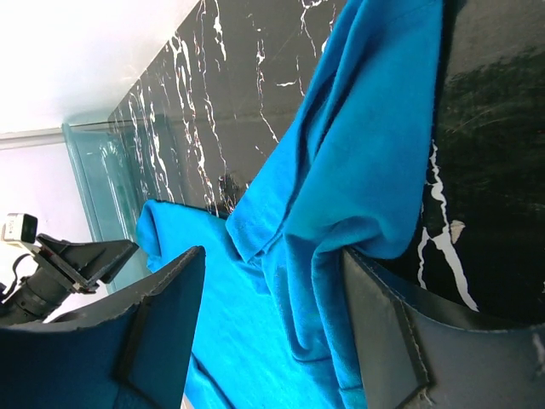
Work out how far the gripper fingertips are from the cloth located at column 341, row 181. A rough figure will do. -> 5 cm
